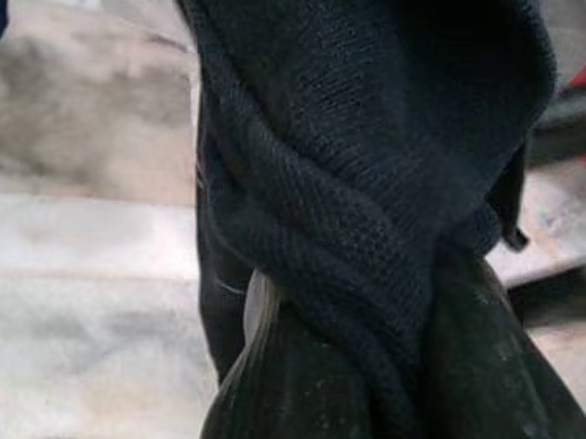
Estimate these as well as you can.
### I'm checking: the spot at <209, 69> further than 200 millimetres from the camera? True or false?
false

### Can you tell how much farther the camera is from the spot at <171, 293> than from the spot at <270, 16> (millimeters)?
About 787 millimetres further away.

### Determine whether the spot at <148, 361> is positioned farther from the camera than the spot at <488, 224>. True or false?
true

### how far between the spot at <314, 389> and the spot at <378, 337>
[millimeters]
The distance is about 9 millimetres.

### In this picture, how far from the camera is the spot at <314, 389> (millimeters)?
It's 58 millimetres away.

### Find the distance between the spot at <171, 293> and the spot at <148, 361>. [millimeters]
~93 millimetres

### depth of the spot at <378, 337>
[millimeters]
About 63 millimetres.

